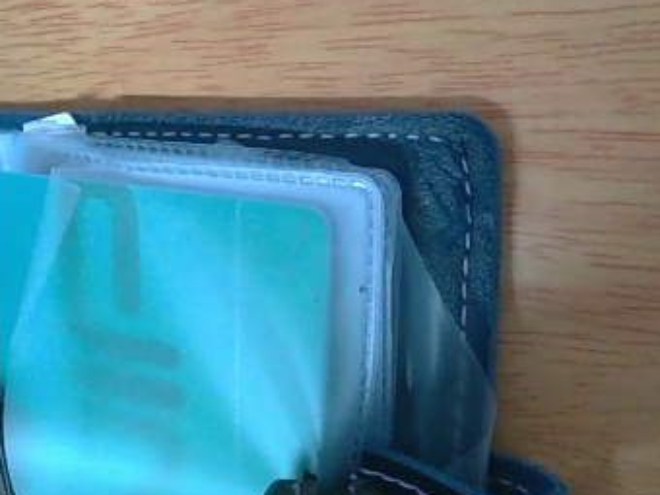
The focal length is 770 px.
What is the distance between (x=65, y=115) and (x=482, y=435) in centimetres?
7.6

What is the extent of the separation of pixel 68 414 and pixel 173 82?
0.050m

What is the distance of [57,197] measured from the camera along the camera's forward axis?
10.4 centimetres

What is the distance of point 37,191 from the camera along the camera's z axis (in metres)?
0.106

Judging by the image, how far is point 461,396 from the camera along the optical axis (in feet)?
0.292

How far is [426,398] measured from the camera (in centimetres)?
9.0

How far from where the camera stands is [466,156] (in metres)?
0.084

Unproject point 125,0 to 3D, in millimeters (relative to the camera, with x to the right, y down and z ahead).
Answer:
(-29, -34, 106)

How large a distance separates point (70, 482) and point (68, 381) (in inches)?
0.62

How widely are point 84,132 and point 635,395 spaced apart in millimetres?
80

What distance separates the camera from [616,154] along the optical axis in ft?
0.259

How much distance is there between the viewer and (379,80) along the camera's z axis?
90 millimetres

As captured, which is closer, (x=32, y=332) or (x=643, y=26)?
(x=643, y=26)

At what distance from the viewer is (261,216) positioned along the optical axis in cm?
8.9

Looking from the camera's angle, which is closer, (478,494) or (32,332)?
(478,494)

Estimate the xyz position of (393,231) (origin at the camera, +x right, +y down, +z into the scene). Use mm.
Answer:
(7, -2, 85)

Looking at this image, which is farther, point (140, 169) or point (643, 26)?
point (140, 169)

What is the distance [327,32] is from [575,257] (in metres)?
0.039

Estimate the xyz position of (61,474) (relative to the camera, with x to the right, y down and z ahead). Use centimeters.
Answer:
(-4.0, 3.4, 11.2)

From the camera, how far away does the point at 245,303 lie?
0.093 meters

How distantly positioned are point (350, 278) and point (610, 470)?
0.037 meters
